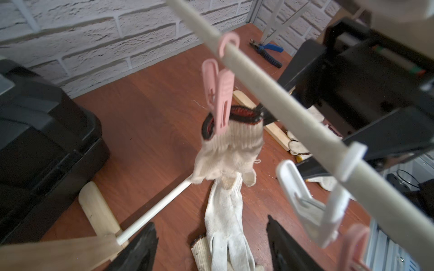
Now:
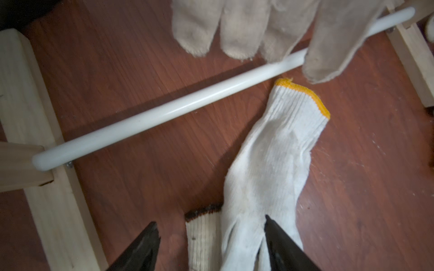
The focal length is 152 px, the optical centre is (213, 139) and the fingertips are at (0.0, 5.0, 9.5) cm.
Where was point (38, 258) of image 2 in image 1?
out of view
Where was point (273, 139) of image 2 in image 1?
[220, 192]
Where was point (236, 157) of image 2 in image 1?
[207, 206]
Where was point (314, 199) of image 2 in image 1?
[250, 214]
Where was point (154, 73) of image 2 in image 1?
[158, 178]
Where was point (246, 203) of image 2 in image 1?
[216, 226]
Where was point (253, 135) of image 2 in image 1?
[212, 192]
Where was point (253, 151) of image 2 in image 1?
[214, 201]
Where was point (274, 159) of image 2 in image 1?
[223, 201]
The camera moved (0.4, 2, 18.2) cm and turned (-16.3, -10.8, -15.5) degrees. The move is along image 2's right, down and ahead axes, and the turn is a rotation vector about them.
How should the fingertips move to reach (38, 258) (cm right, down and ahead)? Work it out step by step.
Same point in image 1: out of view, so can't triangulate
Depth by eye ≈ 12.5 cm
Right of the camera ≈ -14.5 cm
Down from the camera ≈ 9.2 cm
From the fingertips = (right, down, depth) - fingertips = (-14.5, 9.2, 12.5) - (0.0, 5.0, 9.5) = (-14.5, 4.2, 3.0) cm
Between the fingers? no
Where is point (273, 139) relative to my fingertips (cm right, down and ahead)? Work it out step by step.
Same point in image 1: (220, 192)
Lens distortion: small
Corrected for the turn = (220, 192) rotated by (16.3, 10.8, 15.5) degrees = (240, 151)
Parallax in x = 240 - 273 = -33 px
Pixels from centre = 240 - 213 = 27 px
Depth = (focal length · move right - pixels from centre · move ahead) / parallax = (152 · 0.4 - 27 · 18.2) / (-33) = (60.8 - 491.4) / (-33) = -430.6 / (-33) = 13.0 cm
Right of the camera = (x - centre x) · depth / focal length = (273 - 213) · 13.0 / 152 = 5.1 cm
Down from the camera = (y - centre y) · depth / focal length = (139 - 139) · 13.0 / 152 = 0.0 cm
From the fingertips = (right, down, depth) - fingertips = (5.1, 0.0, 13.0) - (0.0, 5.0, 9.5) = (5.1, -5.0, 3.5) cm
Between the fingers? no
